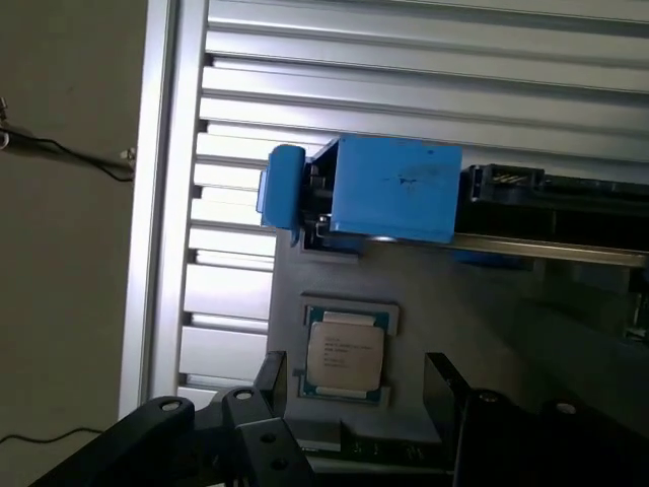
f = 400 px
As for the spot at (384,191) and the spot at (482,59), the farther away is the spot at (482,59).
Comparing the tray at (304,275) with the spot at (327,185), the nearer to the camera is the spot at (327,185).
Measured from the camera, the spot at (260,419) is 9.0cm away.
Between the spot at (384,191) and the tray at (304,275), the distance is 15.6cm.
